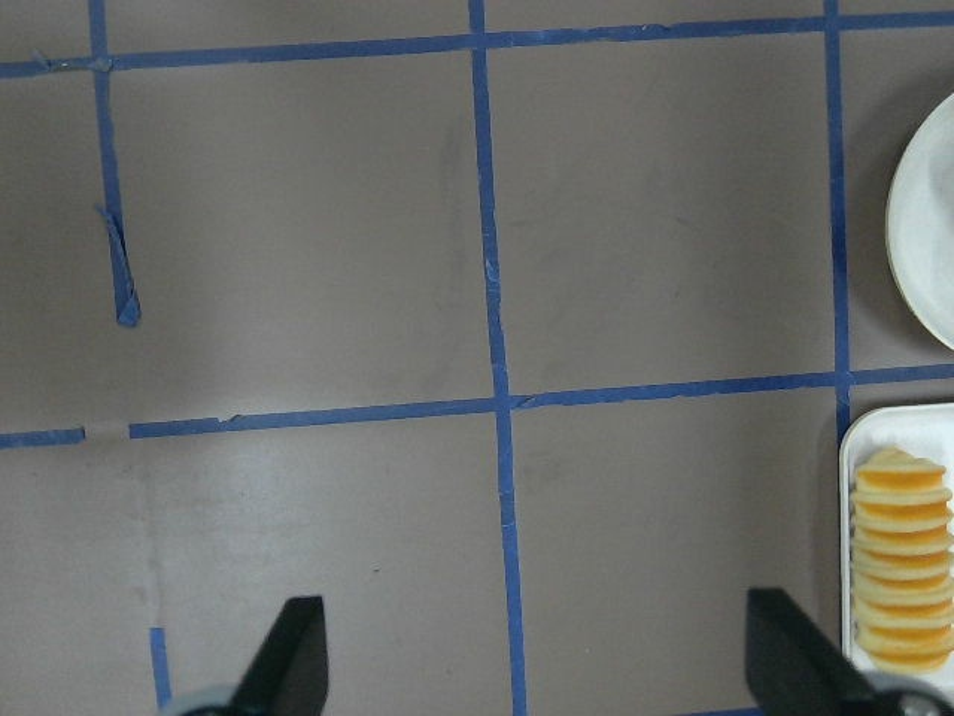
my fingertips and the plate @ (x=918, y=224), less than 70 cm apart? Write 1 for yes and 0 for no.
1
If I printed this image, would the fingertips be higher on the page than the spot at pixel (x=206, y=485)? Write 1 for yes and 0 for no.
0
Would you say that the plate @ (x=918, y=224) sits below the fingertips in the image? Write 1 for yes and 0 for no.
0
